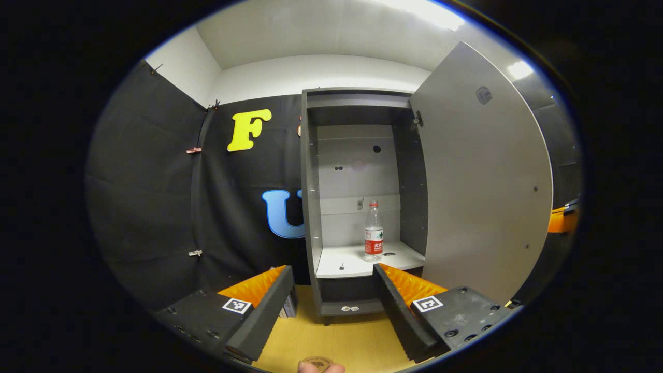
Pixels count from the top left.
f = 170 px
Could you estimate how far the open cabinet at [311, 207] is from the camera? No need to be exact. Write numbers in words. Forty-six centimetres.
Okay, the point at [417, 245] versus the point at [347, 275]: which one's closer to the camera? The point at [347, 275].
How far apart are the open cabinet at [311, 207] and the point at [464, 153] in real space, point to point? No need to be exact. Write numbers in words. Forty-two centimetres.
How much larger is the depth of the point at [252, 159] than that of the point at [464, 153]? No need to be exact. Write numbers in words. Sixty-two centimetres.
